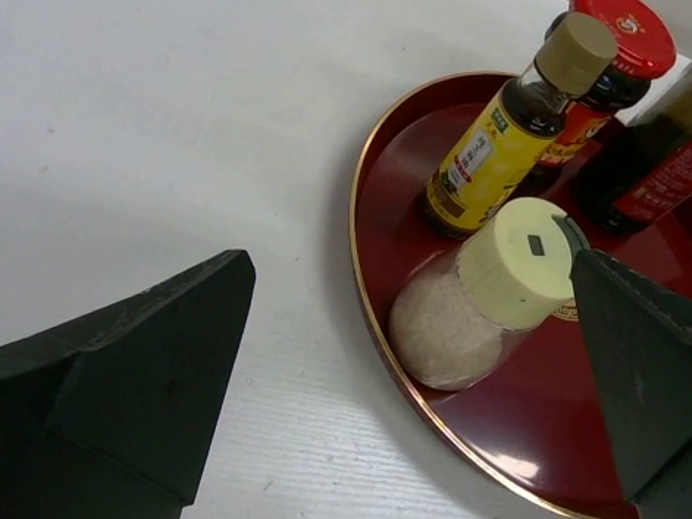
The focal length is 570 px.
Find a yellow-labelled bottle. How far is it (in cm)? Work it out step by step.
Position in the image: (500, 147)
Opposite edges: (491, 103), (545, 146)
Apparent size = sqrt((545 - 491)^2 + (146 - 103)^2) = 69 px
Actual size: about 3.4 cm
Depth = focal length * actual size / apparent size = 570 * 3.4 / 69 = 28.1 cm
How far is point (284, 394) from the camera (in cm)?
26.8
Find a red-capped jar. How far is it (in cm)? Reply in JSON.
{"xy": [647, 55], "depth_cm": 29.6}
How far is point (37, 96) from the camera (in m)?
0.297
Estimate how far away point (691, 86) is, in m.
0.340
